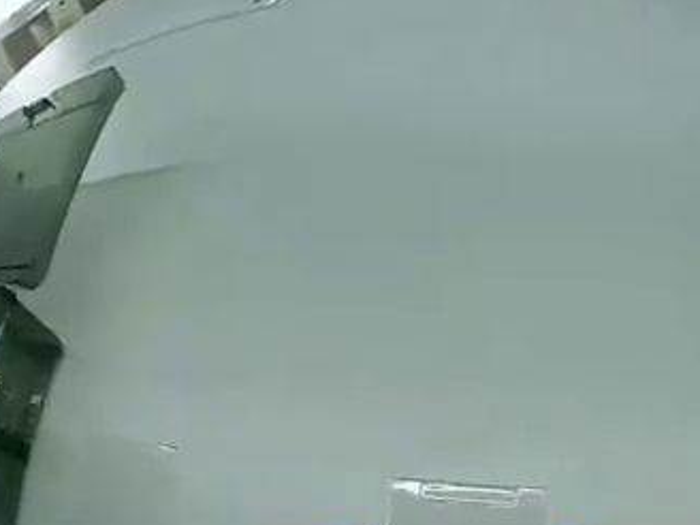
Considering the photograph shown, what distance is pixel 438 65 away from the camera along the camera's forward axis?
26.9cm

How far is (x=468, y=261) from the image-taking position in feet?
0.544

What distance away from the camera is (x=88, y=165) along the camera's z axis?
0.961ft

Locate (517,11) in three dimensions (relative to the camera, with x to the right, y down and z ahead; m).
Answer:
(0.126, -0.221, 0.323)

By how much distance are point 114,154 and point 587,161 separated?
302 millimetres

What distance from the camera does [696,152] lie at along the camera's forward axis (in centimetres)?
18.6

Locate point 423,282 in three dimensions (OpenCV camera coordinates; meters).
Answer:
(0.027, 0.007, 0.164)

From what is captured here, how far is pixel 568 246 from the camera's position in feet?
0.529

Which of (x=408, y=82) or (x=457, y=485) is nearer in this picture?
(x=457, y=485)

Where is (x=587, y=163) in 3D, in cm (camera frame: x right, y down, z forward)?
(11.0, -5.2, 19.0)

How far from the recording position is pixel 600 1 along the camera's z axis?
13.45 inches

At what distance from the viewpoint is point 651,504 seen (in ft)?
0.316

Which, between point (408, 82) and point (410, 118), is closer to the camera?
point (410, 118)

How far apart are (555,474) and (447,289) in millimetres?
76

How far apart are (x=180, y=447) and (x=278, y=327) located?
5.7 centimetres

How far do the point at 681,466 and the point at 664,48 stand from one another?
331 mm

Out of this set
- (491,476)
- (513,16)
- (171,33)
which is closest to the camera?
(491,476)

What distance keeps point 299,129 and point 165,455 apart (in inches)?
7.02

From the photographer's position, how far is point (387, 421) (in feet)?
0.439

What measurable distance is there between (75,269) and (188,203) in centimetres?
7.7

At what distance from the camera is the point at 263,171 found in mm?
227

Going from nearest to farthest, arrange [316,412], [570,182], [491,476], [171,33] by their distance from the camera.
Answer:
1. [491,476]
2. [316,412]
3. [570,182]
4. [171,33]
